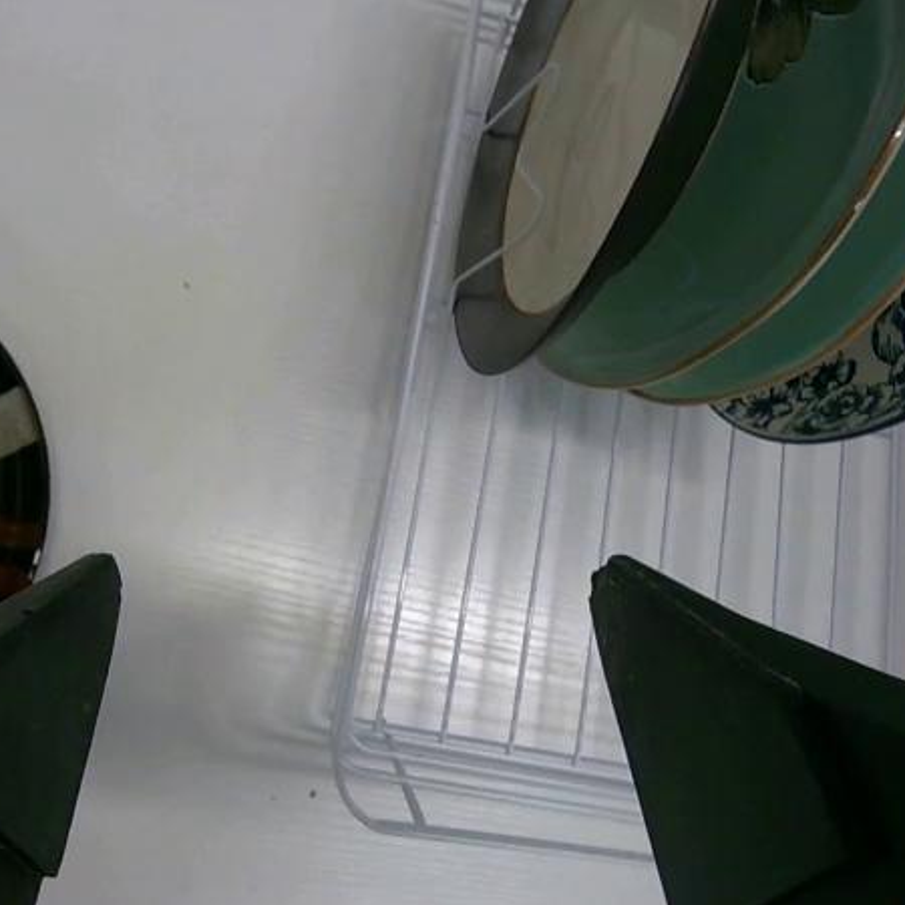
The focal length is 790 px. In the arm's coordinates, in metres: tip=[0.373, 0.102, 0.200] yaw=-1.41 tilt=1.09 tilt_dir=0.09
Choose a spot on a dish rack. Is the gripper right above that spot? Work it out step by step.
Dish rack: pixel (471, 727)
Where the gripper would land: (294, 610)
Error right in the image ≈ 0.081 m
Error up in the image ≈ -0.053 m
Image right, in the arm's axes = (cos(yaw), sin(yaw)) = (cos(-1.41), sin(-1.41)) = (0.160, -0.987)
Image up, in the arm's axes = (-sin(yaw), cos(yaw)) = (0.987, 0.160)
Move = error right × image right + error up × image up = 0.081 × (0.160, -0.987) + (-0.053) × (0.987, 0.160) = (-0.039, -0.088) m
Target = tip + move = (0.373, 0.102) + (-0.039, -0.088) = (0.334, 0.014) m
Distance to move = √((-0.039)² + (-0.088)²) = 0.096 m
Lined up (within 0.02 m)? 0.096 ≥ 0.02, so no
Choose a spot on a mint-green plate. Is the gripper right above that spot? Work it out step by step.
Mint-green plate: pixel (803, 145)
Where the gripper would land: (294, 610)
Error right in the image ≈ 0.157 m
Error up in the image ≈ 0.146 m
Image right, in the arm's axes = (cos(yaw), sin(yaw)) = (cos(-1.41), sin(-1.41)) = (0.160, -0.987)
Image up, in the arm's axes = (-sin(yaw), cos(yaw)) = (0.987, 0.160)
Move = error right × image right + error up × image up = 0.157 × (0.160, -0.987) + 0.146 × (0.987, 0.160) = (0.169, -0.132) m
Target = tip + move = (0.373, 0.102) + (0.169, -0.132) = (0.542, -0.030) m
Distance to move = √(0.169² + (-0.132)²) = 0.214 m
Lined up (within 0.02 m)? 0.214 ≥ 0.02, so no
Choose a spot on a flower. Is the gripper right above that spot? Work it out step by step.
Flower: pixel (789, 19)
Where the gripper would land: (294, 610)
Error right in the image ≈ 0.169 m
Error up in the image ≈ 0.207 m
Image right, in the arm's axes = (cos(yaw), sin(yaw)) = (cos(-1.41), sin(-1.41)) = (0.160, -0.987)
Image up, in the arm's axes = (-sin(yaw), cos(yaw)) = (0.987, 0.160)
Move = error right × image right + error up × image up = 0.169 × (0.160, -0.987) + 0.207 × (0.987, 0.160) = (0.231, -0.134) m
Target = tip + move = (0.373, 0.102) + (0.231, -0.134) = (0.604, -0.032) m
Distance to move = √(0.231² + (-0.134)²) = 0.267 m
Lined up (within 0.02 m)? 0.267 ≥ 0.02, so no
